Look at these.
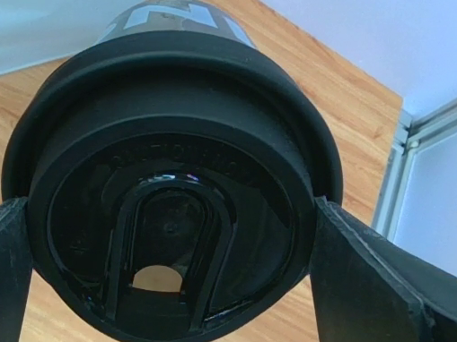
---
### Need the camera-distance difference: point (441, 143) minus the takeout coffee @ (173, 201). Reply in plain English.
From the viewpoint, point (441, 143) is farther than the takeout coffee @ (173, 201) by approximately 70.2 centimeters.

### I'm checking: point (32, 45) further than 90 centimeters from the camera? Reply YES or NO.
NO

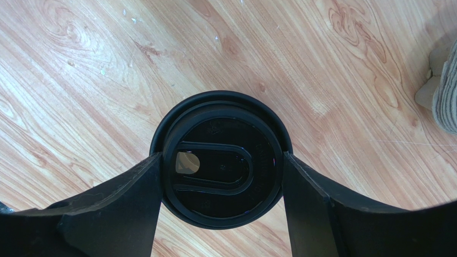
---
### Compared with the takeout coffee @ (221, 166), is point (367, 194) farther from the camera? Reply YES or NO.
YES

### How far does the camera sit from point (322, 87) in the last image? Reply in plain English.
The estimated depth of point (322, 87) in the last image from the camera is 25.5 centimeters.

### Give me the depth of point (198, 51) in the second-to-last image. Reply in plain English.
The depth of point (198, 51) in the second-to-last image is 13.6 centimeters.

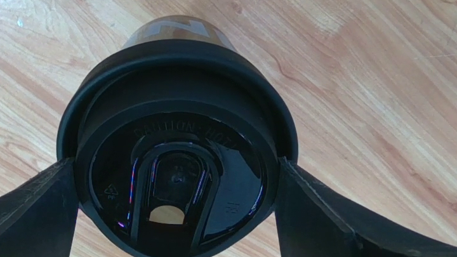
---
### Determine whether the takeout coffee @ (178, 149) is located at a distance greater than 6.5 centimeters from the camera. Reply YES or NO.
YES

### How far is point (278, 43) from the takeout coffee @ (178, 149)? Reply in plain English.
The actual distance between point (278, 43) and the takeout coffee @ (178, 149) is close to 18.3 centimeters.

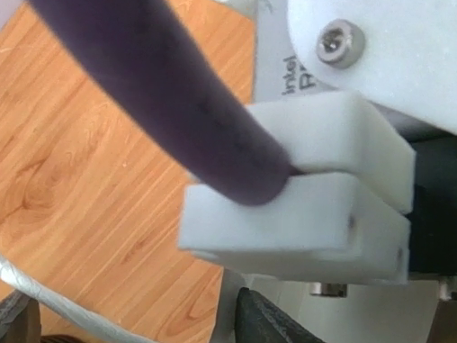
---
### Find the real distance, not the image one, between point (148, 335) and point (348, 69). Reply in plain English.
Point (348, 69) lies at a distance from point (148, 335) of about 38.2 centimeters.

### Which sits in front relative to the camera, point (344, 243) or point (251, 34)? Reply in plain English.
Of point (344, 243) and point (251, 34), the shallower in depth is point (344, 243).

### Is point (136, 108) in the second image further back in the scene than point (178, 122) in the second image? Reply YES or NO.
YES

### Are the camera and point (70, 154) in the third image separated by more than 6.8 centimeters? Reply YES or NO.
YES

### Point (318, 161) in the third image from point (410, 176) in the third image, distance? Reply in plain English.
distance from point (318, 161) in the third image to point (410, 176) in the third image is roughly 8.4 centimeters

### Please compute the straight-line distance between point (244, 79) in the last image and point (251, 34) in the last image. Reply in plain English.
Measured in 3D, the distance from point (244, 79) in the last image to point (251, 34) in the last image is 3.5 centimeters.

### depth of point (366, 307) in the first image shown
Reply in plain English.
The range from the camera to point (366, 307) in the first image shown is 10.2 centimeters.

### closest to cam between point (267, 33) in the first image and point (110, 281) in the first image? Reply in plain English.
Between point (267, 33) in the first image and point (110, 281) in the first image, the one that comes first in depth is point (110, 281) in the first image.

